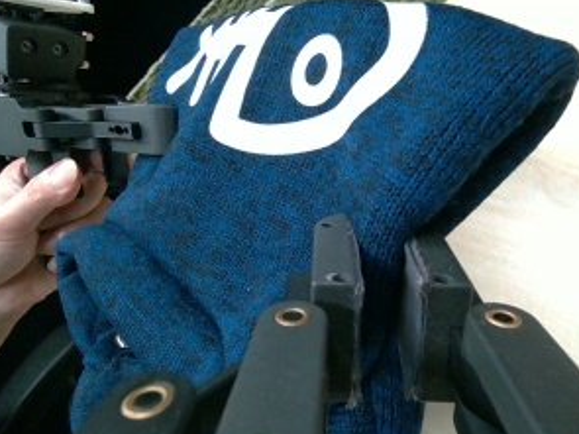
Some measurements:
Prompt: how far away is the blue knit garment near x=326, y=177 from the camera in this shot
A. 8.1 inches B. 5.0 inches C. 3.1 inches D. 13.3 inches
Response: B

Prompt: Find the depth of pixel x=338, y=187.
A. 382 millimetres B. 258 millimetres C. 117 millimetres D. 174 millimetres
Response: C

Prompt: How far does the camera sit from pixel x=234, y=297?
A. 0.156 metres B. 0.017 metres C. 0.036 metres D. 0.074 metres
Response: A

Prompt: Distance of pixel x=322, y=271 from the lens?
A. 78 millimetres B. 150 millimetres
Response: A

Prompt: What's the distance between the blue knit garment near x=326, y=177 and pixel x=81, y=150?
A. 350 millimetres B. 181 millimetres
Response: B

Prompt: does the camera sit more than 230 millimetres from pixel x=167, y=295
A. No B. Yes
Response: A

